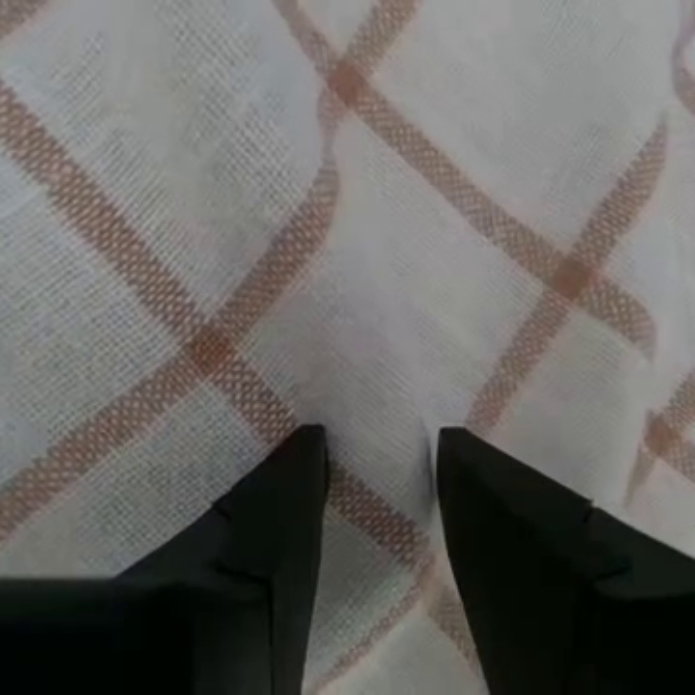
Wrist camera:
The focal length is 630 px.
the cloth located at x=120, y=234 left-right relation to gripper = Left
